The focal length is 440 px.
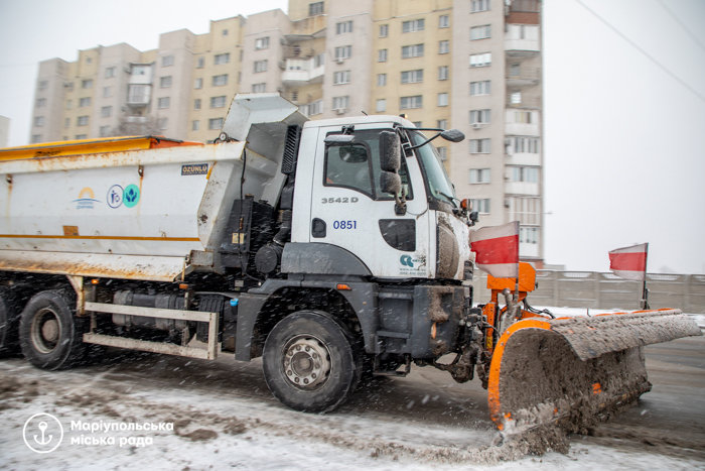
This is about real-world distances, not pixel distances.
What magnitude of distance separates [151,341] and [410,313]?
3411 mm

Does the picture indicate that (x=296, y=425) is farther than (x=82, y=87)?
No

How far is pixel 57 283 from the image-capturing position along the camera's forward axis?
233 inches

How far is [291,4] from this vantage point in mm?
41938

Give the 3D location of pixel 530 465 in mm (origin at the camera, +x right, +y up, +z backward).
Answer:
(1265, -1634, -3129)

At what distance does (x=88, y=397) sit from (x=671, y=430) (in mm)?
5638

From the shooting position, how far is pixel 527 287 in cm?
525

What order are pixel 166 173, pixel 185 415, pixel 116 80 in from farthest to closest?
1. pixel 116 80
2. pixel 166 173
3. pixel 185 415

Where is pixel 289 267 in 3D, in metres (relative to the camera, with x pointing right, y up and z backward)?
(-0.64, -0.33, -4.50)

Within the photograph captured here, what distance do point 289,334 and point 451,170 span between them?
95.9ft

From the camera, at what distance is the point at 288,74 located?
132ft

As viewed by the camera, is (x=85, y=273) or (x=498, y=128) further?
(x=498, y=128)

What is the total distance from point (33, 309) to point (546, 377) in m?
6.20

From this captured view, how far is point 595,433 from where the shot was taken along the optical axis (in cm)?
374

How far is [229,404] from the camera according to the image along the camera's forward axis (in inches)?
176

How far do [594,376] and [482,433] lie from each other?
1180mm

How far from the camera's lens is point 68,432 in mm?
3643

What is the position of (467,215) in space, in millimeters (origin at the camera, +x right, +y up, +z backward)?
(1382, 241, -5270)

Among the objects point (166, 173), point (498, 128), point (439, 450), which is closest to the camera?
point (439, 450)

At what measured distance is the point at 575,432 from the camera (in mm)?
3734

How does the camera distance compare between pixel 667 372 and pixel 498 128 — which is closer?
pixel 667 372

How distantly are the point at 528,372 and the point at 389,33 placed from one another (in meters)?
37.2

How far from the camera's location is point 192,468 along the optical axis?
9.98 ft
